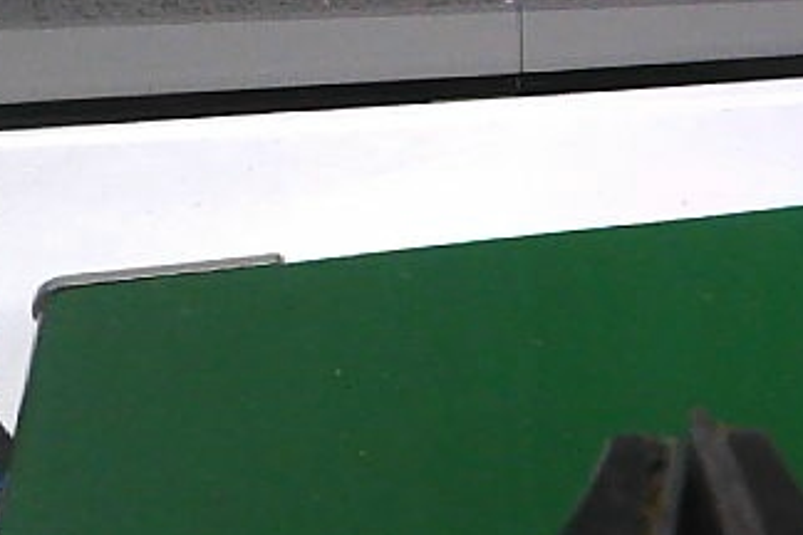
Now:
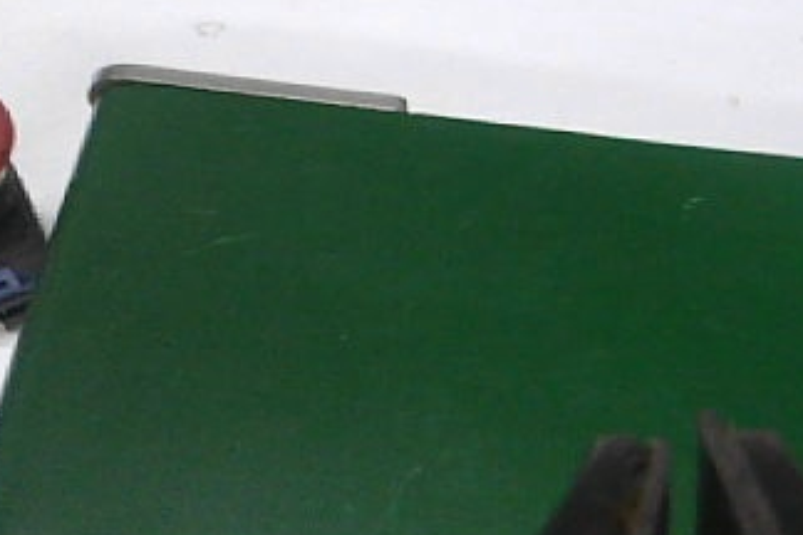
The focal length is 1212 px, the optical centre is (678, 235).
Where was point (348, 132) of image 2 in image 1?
[244, 284]
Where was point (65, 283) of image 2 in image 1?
[39, 425]
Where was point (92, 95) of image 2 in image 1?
[35, 311]
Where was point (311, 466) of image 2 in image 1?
[259, 502]
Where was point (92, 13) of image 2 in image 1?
[18, 295]
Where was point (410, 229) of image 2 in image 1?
[306, 335]
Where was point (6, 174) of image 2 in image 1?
out of view
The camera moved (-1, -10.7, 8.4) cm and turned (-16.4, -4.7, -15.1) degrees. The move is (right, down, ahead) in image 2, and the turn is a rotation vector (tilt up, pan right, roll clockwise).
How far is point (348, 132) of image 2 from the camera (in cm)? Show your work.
In image 1: (244, 284)
Lens distortion: small
Corrected for the turn = (244, 284) rotated by (16.4, 4.7, 15.1) degrees = (385, -168)
Shift in y = -168 - 132 = -300 px
Pixels from centre = -168 - 235 = -403 px
Depth = (focal length * move down - pixels from centre * move ahead) / shift = (1212 * (-10.7) - (-403) * 8.4) / (-300) = (-12968.4 - (-3385.2)) / (-300) = -9583.2 / (-300) = 31.9 cm
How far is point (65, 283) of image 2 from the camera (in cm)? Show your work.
In image 1: (39, 425)
Lens distortion: small
Corrected for the turn = (39, 425) rotated by (16.4, 4.7, 15.1) degrees = (171, -78)
Shift in y = -78 - 283 = -361 px
Pixels from centre = -78 - 235 = -313 px
Depth = (focal length * move down - pixels from centre * move ahead) / shift = (1212 * (-10.7) - (-313) * 8.4) / (-361) = (-12968.4 - (-2629.2)) / (-361) = -10339.2 / (-361) = 28.6 cm
